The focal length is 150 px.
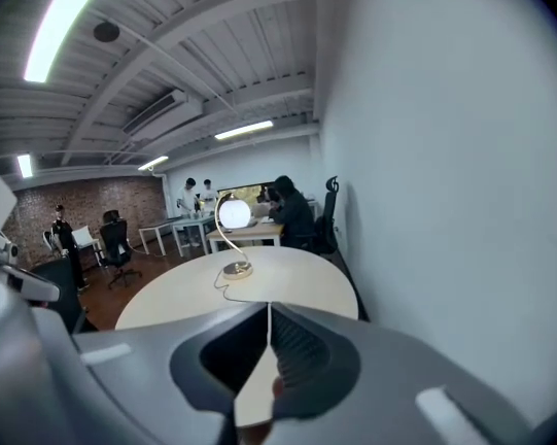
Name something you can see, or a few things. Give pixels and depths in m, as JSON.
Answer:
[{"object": "lamp", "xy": [234, 214], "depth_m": 0.586}]

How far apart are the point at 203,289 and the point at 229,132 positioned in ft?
8.997

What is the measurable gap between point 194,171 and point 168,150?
40.32 inches

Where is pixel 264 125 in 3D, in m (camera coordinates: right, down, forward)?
(-0.234, -1.693, 2.452)

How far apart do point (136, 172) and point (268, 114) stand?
13.438 ft

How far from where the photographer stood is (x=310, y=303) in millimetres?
462

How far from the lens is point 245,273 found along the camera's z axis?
673mm

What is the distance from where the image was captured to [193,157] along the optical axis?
3.613 meters

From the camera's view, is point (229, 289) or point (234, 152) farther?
point (234, 152)

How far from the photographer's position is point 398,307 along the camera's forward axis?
583 mm

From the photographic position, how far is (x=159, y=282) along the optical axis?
2.108 ft

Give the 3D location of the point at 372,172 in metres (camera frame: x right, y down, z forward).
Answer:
(0.595, -0.319, 0.891)

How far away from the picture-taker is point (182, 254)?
9.478ft

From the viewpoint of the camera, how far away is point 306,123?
318.3 centimetres

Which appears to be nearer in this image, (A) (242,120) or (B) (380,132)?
(B) (380,132)

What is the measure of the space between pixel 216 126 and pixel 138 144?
1.860 meters

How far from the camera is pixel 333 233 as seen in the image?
1598mm

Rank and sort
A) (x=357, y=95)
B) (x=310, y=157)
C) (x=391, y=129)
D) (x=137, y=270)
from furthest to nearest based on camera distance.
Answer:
(x=310, y=157) > (x=137, y=270) > (x=357, y=95) > (x=391, y=129)
